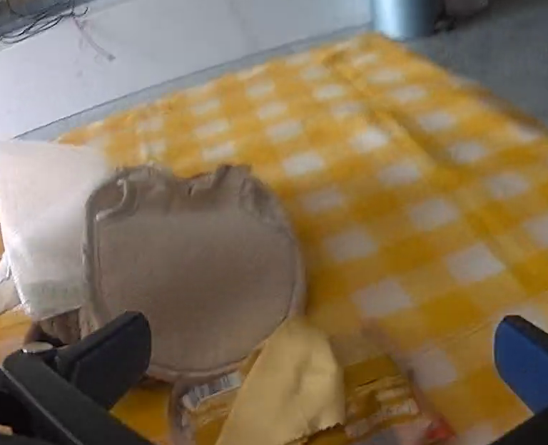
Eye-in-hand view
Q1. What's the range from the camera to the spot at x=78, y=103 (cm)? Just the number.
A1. 163.5

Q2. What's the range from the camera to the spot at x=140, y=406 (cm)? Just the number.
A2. 27.8

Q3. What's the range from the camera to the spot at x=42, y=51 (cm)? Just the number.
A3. 150.8

